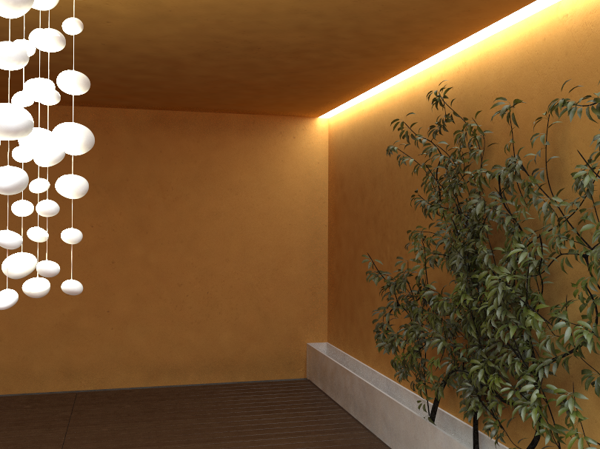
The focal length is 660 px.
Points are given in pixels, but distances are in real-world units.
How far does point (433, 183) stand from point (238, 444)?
2565 mm

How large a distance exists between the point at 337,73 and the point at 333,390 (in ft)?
10.3

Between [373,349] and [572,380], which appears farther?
[373,349]

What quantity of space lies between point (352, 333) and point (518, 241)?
11.2 feet

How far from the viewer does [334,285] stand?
738cm

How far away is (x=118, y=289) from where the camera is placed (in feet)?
23.0

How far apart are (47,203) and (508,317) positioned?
97.5 inches

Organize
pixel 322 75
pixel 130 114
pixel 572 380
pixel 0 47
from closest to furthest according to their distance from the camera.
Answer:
pixel 0 47
pixel 572 380
pixel 322 75
pixel 130 114

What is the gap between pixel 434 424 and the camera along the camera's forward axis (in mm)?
4618

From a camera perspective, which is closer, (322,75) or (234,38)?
(234,38)

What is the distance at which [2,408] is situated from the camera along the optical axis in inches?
242

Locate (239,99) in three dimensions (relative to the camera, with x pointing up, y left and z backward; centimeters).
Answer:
(124, 60, -648)

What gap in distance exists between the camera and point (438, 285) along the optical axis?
497 centimetres

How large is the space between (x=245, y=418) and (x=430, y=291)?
2.71 meters

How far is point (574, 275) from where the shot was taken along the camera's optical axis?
349 centimetres

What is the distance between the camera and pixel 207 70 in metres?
5.25

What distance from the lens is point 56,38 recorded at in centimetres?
225

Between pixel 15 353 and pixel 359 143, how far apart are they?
414 centimetres

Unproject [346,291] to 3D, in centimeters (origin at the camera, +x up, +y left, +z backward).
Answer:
(-71, -49, -699)

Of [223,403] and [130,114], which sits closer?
[223,403]

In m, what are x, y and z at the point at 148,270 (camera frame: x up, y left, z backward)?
(-0.50, 1.64, -7.08)

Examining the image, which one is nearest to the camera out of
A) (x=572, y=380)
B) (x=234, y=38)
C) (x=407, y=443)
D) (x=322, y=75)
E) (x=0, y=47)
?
(x=0, y=47)

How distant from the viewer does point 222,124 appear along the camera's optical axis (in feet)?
23.9
